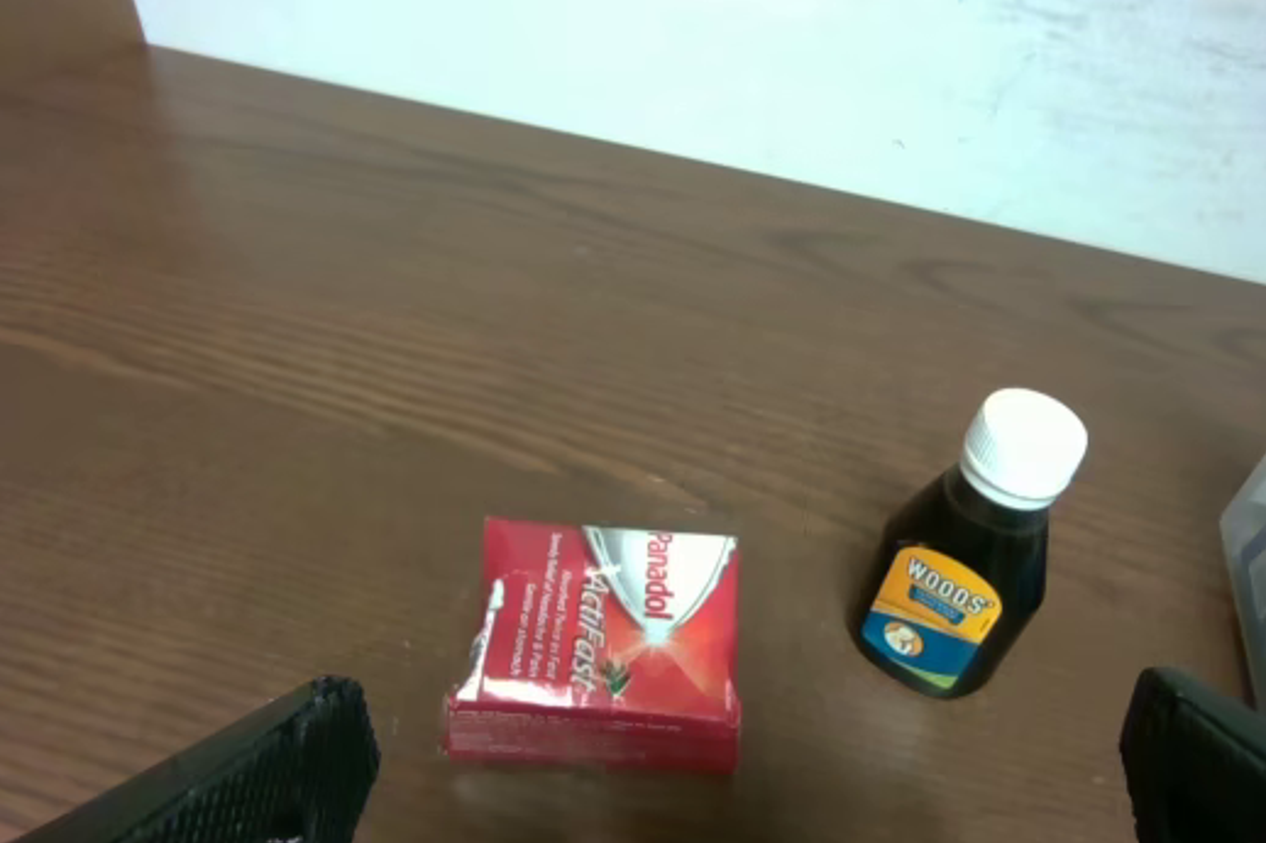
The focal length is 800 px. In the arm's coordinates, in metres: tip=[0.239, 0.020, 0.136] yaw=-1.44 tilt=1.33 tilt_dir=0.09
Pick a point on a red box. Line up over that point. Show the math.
Red box: at (602, 663)
Spot straight below the gripper: below the picture
Error right in the picture ≈ -0.017 m
Error up in the picture ≈ 0.084 m
Picture right, in the arm's axes = (cos(yaw), sin(yaw)) = (cos(-1.44), sin(-1.44)) = (0.130, -0.991)
Picture up, in the arm's axes = (-sin(yaw), cos(yaw)) = (0.991, 0.130)
Move = error right × picture right + error up × picture up = -0.017 × (0.130, -0.991) + 0.084 × (0.991, 0.130) = (0.081, 0.028) m
New position = tip + move = (0.239, 0.020) + (0.081, 0.028) = (0.320, 0.048) m
Length of the move = √(0.081² + 0.028²) = 0.086 m
Already lined up (within 0.02 m)? 0.086 ≥ 0.02, so no
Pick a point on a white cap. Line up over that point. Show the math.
White cap: at (1025, 445)
Spot straight below the gripper: below the picture
Error right in the picture ≈ 0.087 m
Error up in the picture ≈ 0.112 m
Picture right, in the arm's axes = (cos(yaw), sin(yaw)) = (cos(-1.44), sin(-1.44)) = (0.130, -0.991)
Picture up, in the arm's axes = (-sin(yaw), cos(yaw)) = (0.991, 0.130)
Move = error right × picture right + error up × picture up = 0.087 × (0.130, -0.991) + 0.112 × (0.991, 0.130) = (0.122, -0.072) m
New position = tip + move = (0.239, 0.020) + (0.122, -0.072) = (0.361, -0.052) m
Length of the move = √(0.122² + (-0.072)²) = 0.142 m
Already lined up (within 0.02 m)? 0.142 ≥ 0.02, so no
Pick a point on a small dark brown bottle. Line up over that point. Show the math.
Small dark brown bottle: at (949, 604)
Spot straight below the gripper: below the picture
Error right in the picture ≈ 0.086 m
Error up in the picture ≈ 0.105 m
Picture right, in the arm's axes = (cos(yaw), sin(yaw)) = (cos(-1.44), sin(-1.44)) = (0.130, -0.991)
Picture up, in the arm's axes = (-sin(yaw), cos(yaw)) = (0.991, 0.130)
Move = error right × picture right + error up × picture up = 0.086 × (0.130, -0.991) + 0.105 × (0.991, 0.130) = (0.115, -0.072) m
New position = tip + move = (0.239, 0.020) + (0.115, -0.072) = (0.354, -0.052) m
Length of the move = √(0.115² + (-0.072)²) = 0.136 m
Already lined up (within 0.02 m)? 0.136 ≥ 0.02, so no
